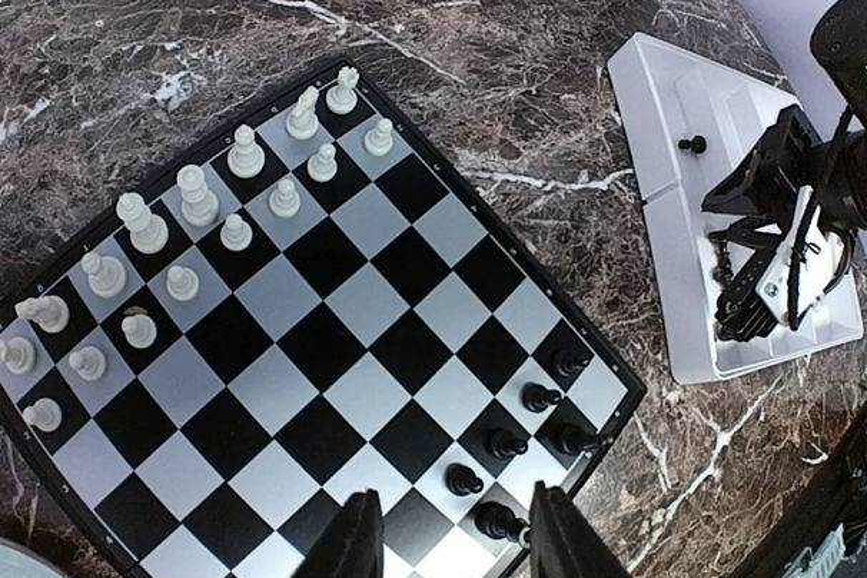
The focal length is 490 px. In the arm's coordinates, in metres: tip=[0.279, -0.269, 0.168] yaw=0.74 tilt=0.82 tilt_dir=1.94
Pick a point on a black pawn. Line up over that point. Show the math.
Black pawn: at (462, 481)
Where the gripper would land: (350, 457)
Error right in the picture: about 0.052 m
Error up in the picture: about -0.012 m
Picture right, in the arm's axes = (cos(yaw), sin(yaw)) = (cos(0.74), sin(0.74)) = (0.738, 0.674)
Picture up, in the arm's axes = (-sin(yaw), cos(yaw)) = (-0.674, 0.738)
Move = error right * picture right + error up * picture up = 0.052 * (0.738, 0.674) + (-0.012) * (-0.674, 0.738) = (0.046, 0.026) m
Goal = tip + move = (0.279, -0.269) + (0.046, 0.026) = (0.325, -0.243) m
Distance to move = sqrt(0.046^2 + 0.026^2) = 0.053 m
Lined up before moving (within 0.02 m)? 0.053 >= 0.02, so no
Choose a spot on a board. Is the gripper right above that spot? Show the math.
Board: at (348, 355)
Where the gripper would land: (350, 457)
Error right in the picture: about -0.002 m
Error up in the picture: about 0.049 m
Picture right, in the arm's axes = (cos(yaw), sin(yaw)) = (cos(0.74), sin(0.74)) = (0.738, 0.674)
Picture up, in the arm's axes = (-sin(yaw), cos(yaw)) = (-0.674, 0.738)
Move = error right * picture right + error up * picture up = -0.002 * (0.738, 0.674) + 0.049 * (-0.674, 0.738) = (-0.035, 0.035) m
Goal = tip + move = (0.279, -0.269) + (-0.035, 0.035) = (0.244, -0.234) m
Distance to move = sqrt((-0.035)^2 + 0.035^2) = 0.049 m
Lined up (within 0.02 m)? 0.049 >= 0.02, so no
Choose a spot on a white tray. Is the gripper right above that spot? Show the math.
White tray: at (676, 95)
Where the gripper would land: (350, 457)
Error right in the picture: about 0.277 m
Error up in the picture: about 0.284 m
Picture right, in the arm's axes = (cos(yaw), sin(yaw)) = (cos(0.74), sin(0.74)) = (0.738, 0.674)
Picture up, in the arm's axes = (-sin(yaw), cos(yaw)) = (-0.674, 0.738)
Move = error right * picture right + error up * picture up = 0.277 * (0.738, 0.674) + 0.284 * (-0.674, 0.738) = (0.013, 0.396) m
Goal = tip + move = (0.279, -0.269) + (0.013, 0.396) = (0.292, 0.127) m
Distance to move = sqrt(0.013^2 + 0.396^2) = 0.396 m
Lined up (within 0.02 m)? 0.396 >= 0.02, so no
